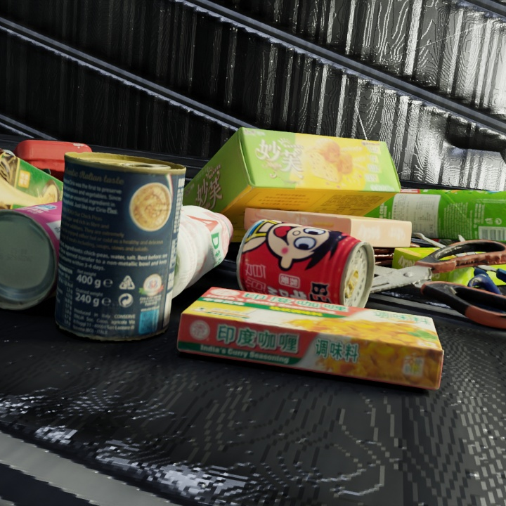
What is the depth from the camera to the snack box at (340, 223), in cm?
64.0
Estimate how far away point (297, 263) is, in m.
0.479
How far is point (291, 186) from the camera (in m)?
0.719
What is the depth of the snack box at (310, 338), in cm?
41.0
